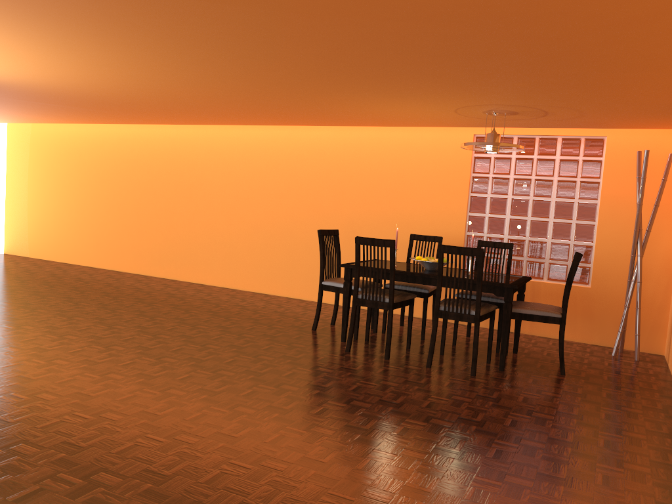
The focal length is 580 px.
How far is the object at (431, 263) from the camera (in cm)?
429.5
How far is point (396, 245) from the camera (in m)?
4.30
